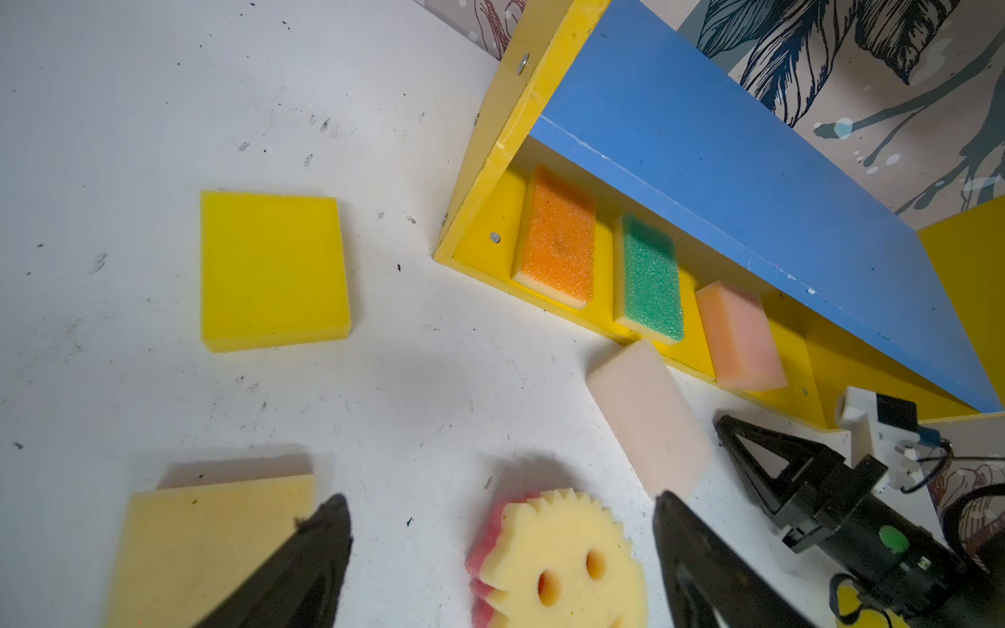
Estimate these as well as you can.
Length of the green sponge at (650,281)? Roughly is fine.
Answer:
The true length of the green sponge at (650,281), not its pixel size, is 0.12 metres.
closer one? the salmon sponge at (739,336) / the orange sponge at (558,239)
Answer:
Comparing the salmon sponge at (739,336) with the orange sponge at (558,239), the nearer to the camera is the orange sponge.
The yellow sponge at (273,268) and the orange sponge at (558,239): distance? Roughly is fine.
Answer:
The estimated distance from the orange sponge at (558,239) to the yellow sponge at (273,268) is 0.21 metres.
